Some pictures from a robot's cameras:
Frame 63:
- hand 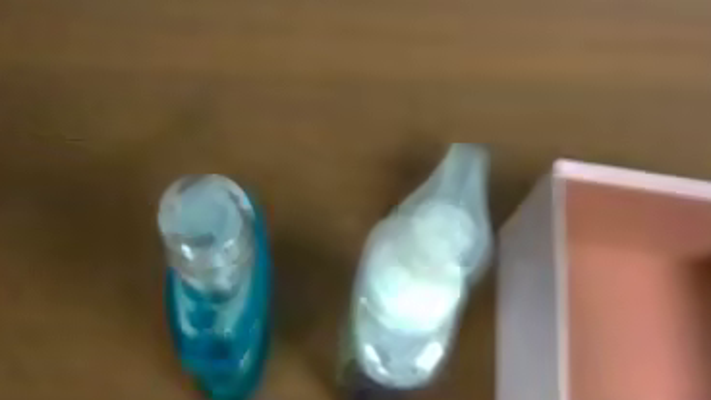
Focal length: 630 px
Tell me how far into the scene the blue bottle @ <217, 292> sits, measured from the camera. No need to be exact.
23 cm
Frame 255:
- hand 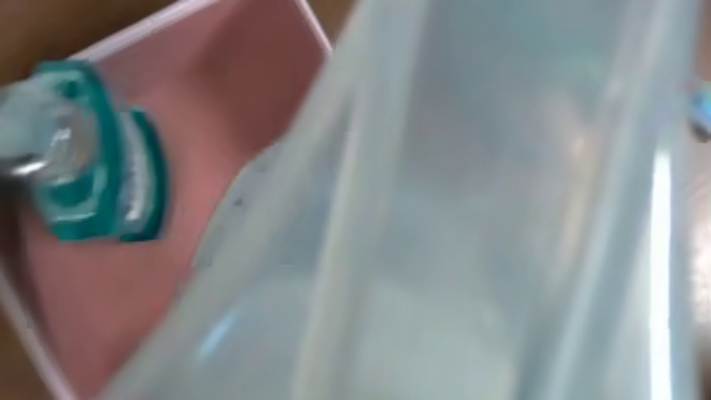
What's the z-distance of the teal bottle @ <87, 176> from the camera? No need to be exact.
24 cm
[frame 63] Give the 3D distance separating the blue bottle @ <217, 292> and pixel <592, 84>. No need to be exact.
38 cm
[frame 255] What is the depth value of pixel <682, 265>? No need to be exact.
41 cm
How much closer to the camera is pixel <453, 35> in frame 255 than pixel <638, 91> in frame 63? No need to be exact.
9 cm
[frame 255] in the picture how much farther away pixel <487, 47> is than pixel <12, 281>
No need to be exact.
10 cm
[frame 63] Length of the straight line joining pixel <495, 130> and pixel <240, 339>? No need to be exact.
28 cm
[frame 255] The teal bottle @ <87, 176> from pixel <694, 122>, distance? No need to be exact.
37 cm
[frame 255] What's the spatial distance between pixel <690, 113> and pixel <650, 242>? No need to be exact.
9 cm
